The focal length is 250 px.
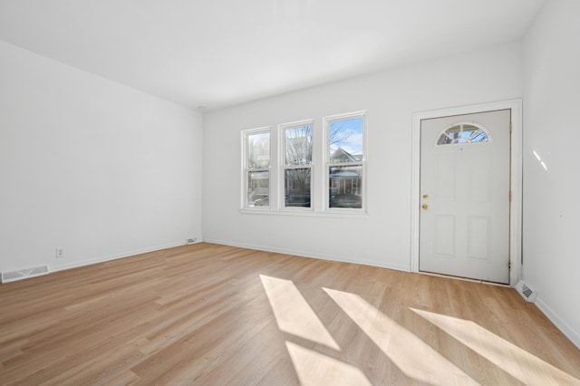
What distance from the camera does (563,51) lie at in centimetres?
214

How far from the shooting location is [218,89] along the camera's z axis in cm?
452

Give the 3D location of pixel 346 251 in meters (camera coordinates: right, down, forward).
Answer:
(0.94, 0.97, 4.11)

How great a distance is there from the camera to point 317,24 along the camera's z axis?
2.80 meters

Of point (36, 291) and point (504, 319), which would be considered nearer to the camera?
point (504, 319)

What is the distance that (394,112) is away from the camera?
3.75 m

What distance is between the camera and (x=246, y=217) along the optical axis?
206 inches

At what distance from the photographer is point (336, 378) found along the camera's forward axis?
4.98 feet

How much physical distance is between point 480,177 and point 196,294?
150 inches

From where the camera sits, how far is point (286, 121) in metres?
4.74

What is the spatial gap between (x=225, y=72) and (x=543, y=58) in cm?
386

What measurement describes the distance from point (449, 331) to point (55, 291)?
13.6 ft

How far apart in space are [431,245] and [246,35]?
369 cm

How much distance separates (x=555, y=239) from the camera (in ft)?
7.30

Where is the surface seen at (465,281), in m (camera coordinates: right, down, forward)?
(2.29, 1.15, 3.24)

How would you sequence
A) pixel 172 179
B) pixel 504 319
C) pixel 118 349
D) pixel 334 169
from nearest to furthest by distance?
pixel 118 349 → pixel 504 319 → pixel 334 169 → pixel 172 179

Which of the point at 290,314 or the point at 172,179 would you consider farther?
the point at 172,179

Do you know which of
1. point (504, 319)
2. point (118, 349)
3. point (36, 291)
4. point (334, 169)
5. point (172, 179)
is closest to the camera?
point (118, 349)

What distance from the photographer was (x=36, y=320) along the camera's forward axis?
2219mm

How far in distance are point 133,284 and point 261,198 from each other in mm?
2708

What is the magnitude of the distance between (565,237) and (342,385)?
2.23 meters

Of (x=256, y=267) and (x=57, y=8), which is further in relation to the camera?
(x=256, y=267)

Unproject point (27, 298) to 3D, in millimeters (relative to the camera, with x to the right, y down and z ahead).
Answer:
(-2834, 1140, 2682)
